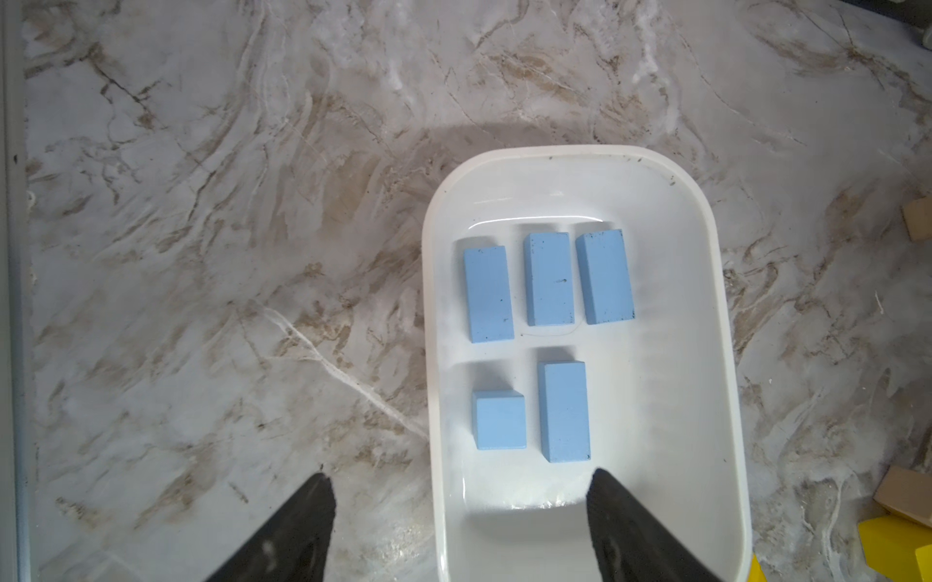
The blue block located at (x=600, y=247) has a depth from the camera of 227 millimetres.
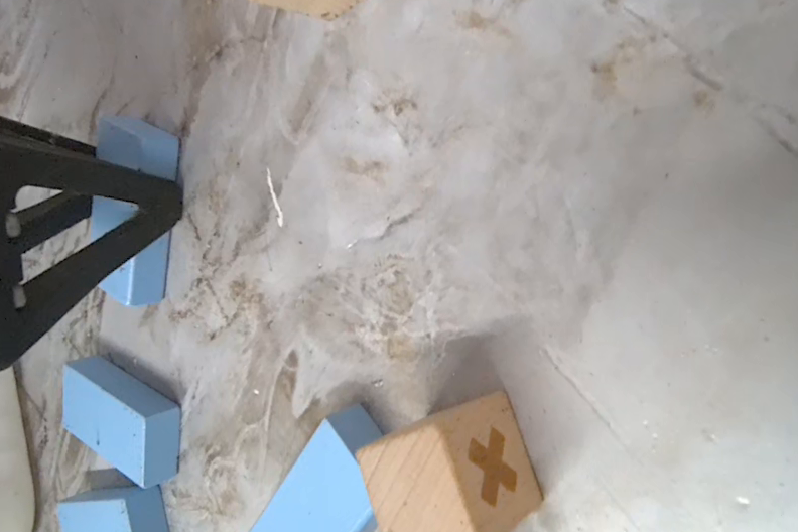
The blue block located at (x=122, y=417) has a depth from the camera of 262 millimetres.
